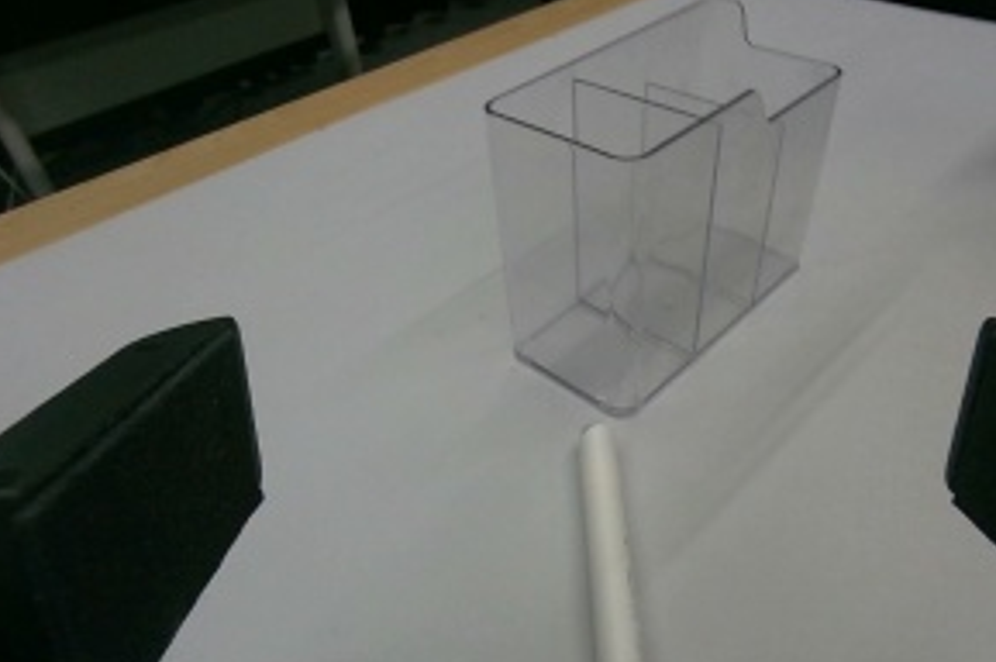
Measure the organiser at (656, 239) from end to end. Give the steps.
True size ≈ 14.3 cm
Edges: (511, 302), (791, 56)
Size in the image = √((791 - 511)² + (302 - 56)²) = 373 px
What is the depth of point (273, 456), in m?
0.272
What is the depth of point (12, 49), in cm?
146.5
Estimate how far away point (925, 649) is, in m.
0.204
